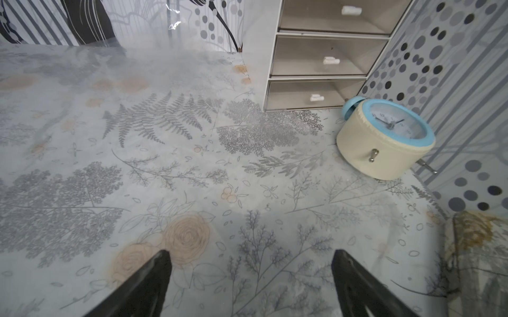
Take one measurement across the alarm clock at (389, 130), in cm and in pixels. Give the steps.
True size ≈ 9.0 cm
Edges: (383, 179), (394, 102)
Apparent size = √((394 − 383)² + (179 − 102)²) = 78 px
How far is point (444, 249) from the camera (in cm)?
16.6
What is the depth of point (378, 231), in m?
0.176
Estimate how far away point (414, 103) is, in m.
0.289
